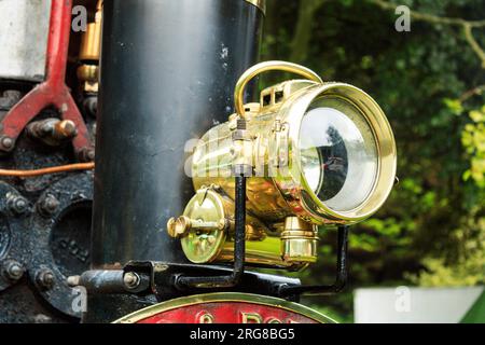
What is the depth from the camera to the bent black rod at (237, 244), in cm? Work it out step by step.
Opposite edges: (244, 176), (178, 288)
Actual span across the view ≈ 26.0 cm
Apparent span = √((244 - 178)² + (288 - 176)²) = 130 px
Focal length ≈ 950 px
Depth = focal length · actual span / apparent span = 950 · 26.0 / 130 = 190.0 cm
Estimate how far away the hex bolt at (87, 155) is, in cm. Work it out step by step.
Opposite edges: (77, 155), (94, 155)
Actual span across the view ≈ 5.1 cm
Apparent span = 94 - 77 = 17 px
Depth = focal length · actual span / apparent span = 950 · 5.1 / 17 = 285.0 cm
